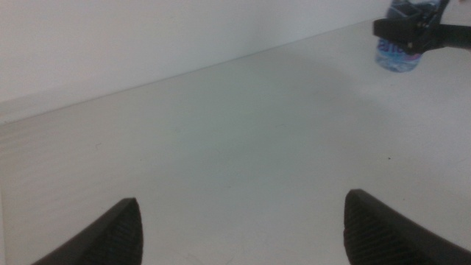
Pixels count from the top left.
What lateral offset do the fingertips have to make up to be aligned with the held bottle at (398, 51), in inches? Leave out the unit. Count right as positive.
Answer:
8.9
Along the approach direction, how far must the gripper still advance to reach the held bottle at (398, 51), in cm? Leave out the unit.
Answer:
38.2
